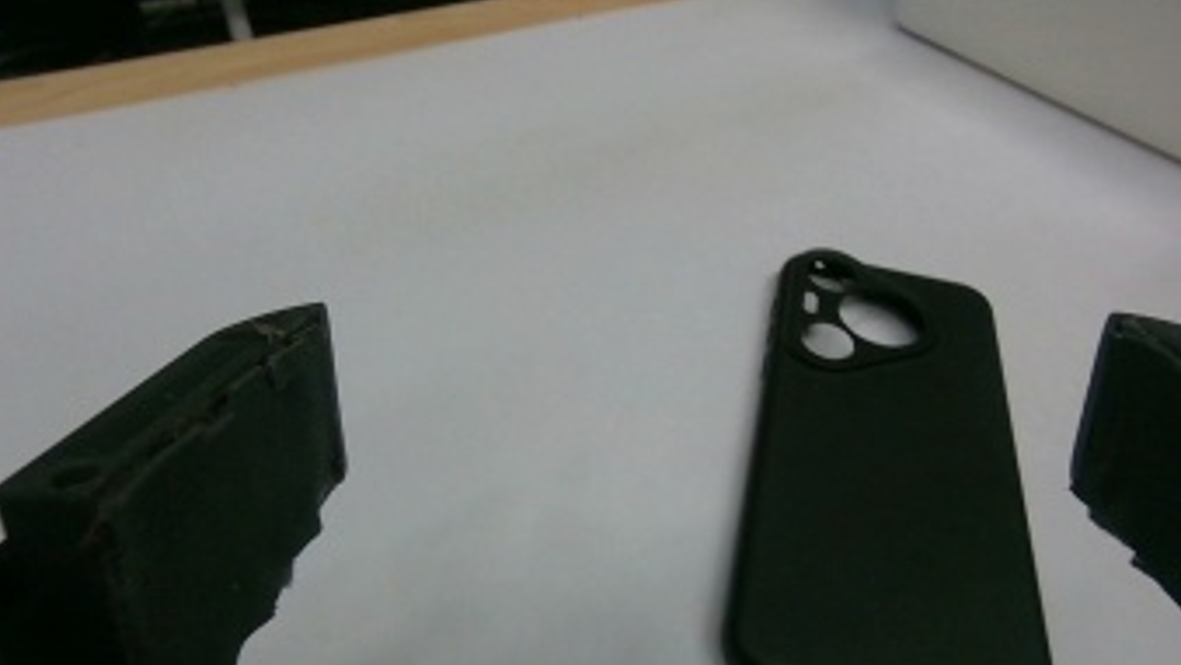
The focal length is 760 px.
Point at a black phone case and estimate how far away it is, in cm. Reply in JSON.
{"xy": [886, 631], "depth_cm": 17.7}
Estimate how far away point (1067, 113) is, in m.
0.412
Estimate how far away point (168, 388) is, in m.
0.069
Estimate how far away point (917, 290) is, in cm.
27.2
